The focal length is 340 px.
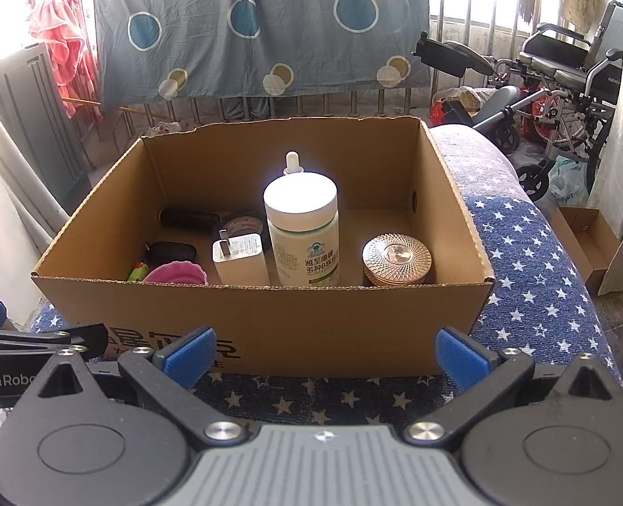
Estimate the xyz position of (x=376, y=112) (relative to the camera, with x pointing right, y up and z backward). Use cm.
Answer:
(36.7, 80.8, -185.0)

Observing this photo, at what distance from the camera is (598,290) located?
845 millimetres

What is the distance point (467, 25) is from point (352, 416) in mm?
1959

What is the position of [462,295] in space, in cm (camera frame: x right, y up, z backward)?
(8.4, -2.4, -18.0)

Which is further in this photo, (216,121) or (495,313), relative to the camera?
(216,121)

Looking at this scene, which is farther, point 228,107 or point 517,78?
point 228,107

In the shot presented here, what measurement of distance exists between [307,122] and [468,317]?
9.94 inches

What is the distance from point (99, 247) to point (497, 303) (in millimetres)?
392

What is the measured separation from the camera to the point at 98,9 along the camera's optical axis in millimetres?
1291

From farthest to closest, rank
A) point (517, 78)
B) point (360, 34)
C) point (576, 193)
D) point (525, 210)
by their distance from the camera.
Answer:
point (360, 34) → point (517, 78) → point (576, 193) → point (525, 210)

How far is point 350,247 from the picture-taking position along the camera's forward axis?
37.1cm

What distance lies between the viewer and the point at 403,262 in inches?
11.23

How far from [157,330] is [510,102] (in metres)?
1.225

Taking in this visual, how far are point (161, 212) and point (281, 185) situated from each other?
22.3 cm

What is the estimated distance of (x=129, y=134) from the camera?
1.841 meters

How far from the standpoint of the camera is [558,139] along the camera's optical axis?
1022 mm

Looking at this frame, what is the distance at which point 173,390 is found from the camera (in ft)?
0.226

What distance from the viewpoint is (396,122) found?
13.19 inches

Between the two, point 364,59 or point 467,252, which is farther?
point 364,59

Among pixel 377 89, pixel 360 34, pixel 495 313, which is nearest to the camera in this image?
pixel 495 313

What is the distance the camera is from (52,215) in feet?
3.405

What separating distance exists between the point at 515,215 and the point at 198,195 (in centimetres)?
40.2

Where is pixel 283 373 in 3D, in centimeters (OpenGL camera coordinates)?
(-2.3, -9.6, -26.4)
